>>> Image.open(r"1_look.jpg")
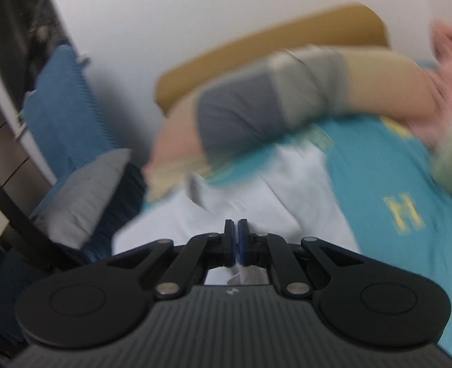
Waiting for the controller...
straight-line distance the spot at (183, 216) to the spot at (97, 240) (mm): 462
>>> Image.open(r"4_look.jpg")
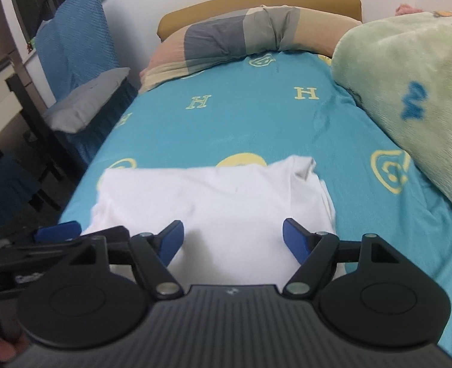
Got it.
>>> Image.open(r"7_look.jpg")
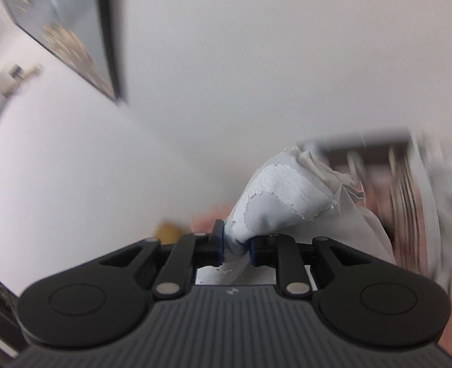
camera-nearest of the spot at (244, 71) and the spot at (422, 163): spot at (422, 163)
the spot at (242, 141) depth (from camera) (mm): 584
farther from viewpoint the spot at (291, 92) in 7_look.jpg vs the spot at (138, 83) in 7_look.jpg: spot at (138, 83) in 7_look.jpg
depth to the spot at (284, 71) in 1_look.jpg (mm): 369
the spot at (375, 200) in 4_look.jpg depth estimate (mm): 189
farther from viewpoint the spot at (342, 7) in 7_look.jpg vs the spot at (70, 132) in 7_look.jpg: spot at (70, 132) in 7_look.jpg
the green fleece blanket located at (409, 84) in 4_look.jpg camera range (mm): 178
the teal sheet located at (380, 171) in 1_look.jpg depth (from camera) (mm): 249
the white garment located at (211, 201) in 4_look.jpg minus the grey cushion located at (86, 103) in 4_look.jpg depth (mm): -464
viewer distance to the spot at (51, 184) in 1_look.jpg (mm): 1307
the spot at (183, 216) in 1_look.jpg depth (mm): 311
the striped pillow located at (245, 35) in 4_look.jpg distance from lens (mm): 462
